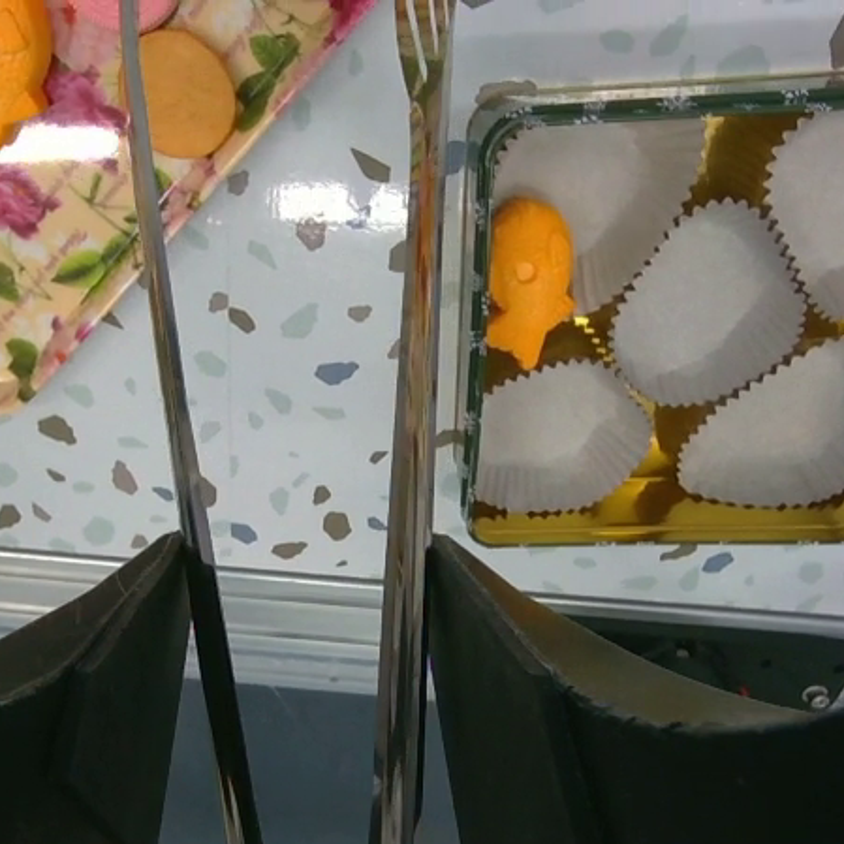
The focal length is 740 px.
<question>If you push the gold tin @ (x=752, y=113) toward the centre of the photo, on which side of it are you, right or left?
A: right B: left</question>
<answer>A: right</answer>
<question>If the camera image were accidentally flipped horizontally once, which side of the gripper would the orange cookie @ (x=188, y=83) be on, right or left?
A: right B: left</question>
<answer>A: right</answer>
